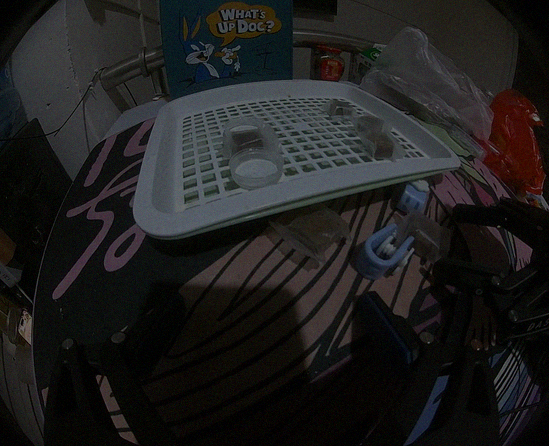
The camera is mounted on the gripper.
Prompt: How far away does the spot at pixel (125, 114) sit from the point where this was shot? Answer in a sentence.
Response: The depth is 14.2 inches.

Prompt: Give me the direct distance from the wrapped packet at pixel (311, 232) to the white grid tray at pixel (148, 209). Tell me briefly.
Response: About 3.9 inches, straight-line.

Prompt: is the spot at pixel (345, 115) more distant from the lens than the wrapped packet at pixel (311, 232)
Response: Yes.

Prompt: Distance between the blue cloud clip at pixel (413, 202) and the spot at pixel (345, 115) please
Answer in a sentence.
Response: That's roughly 5.9 inches.

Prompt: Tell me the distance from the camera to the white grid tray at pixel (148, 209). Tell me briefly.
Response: 4.3 inches, roughly.

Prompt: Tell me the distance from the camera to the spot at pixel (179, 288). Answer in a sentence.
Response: I'd estimate 4.7 inches.

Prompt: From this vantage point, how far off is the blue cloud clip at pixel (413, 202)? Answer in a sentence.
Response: It's 5.5 inches away.

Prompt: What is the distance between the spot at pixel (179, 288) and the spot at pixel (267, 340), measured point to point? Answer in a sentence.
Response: My estimate is 2.4 inches.

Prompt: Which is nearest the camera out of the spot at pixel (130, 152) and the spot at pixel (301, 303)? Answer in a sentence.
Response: The spot at pixel (301, 303) is closer to the camera.

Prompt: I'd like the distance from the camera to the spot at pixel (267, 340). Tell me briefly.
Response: Estimated at 4.0 inches.

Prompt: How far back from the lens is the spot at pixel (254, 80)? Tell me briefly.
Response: 14.1 inches, roughly.

